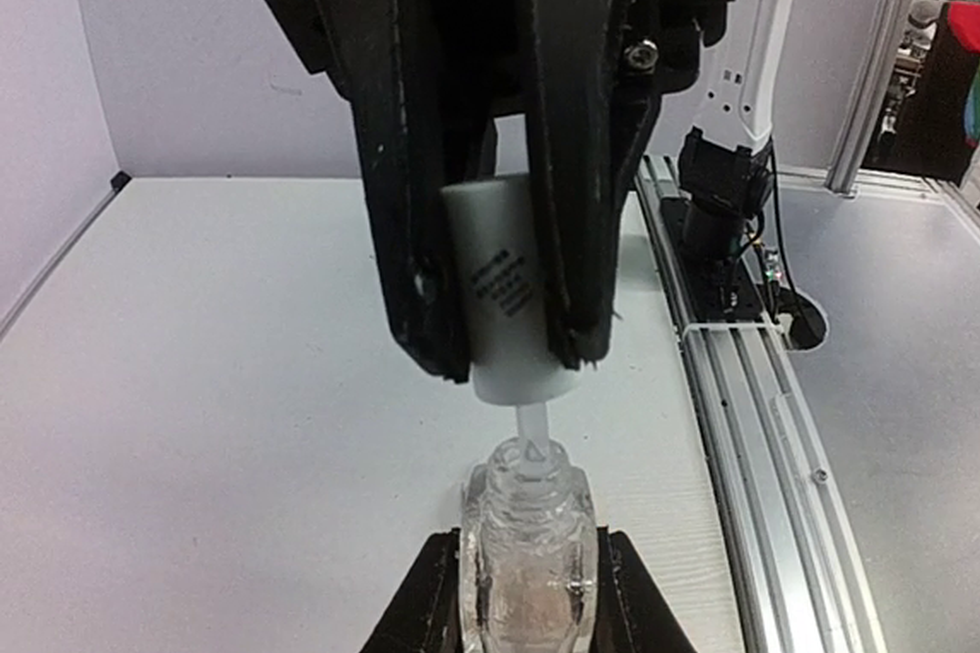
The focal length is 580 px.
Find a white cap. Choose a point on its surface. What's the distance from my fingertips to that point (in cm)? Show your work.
Where the fingertips would meet: at (534, 552), depth ~ 9.4 cm
White cap: at (515, 370), depth ~ 7.5 cm
Forward = object depth - fingertip depth = 7.5 - 9.4 = -1.9 cm
Right of the fingertips ~ -0.3 cm
Down from the fingertips ~ -3.7 cm
Straight-line distance = sqrt(forward**2 + right**2 + down**2) = sqrt((-1.9)**2 + (-0.3)**2 + (-3.7)**2) = 4.2 cm
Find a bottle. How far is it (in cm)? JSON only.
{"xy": [531, 525], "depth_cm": 8.1}
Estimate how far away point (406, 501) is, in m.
0.378
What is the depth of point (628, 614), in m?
0.064
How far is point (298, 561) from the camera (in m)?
0.332
